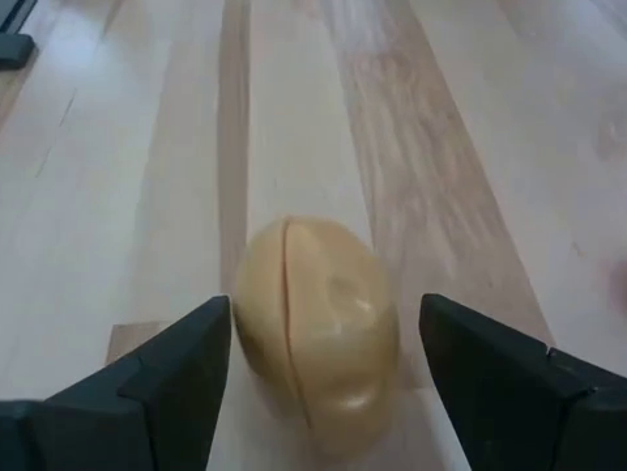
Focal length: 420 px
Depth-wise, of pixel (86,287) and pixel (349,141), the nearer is pixel (86,287).
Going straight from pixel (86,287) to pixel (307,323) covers 9 cm.
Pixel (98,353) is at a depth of 13 cm.
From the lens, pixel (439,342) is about 10 cm away.
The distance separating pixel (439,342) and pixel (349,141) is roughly 10 cm.
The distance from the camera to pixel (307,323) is 9 cm.
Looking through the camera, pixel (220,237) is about 15 cm away.
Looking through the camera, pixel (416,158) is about 17 cm away.
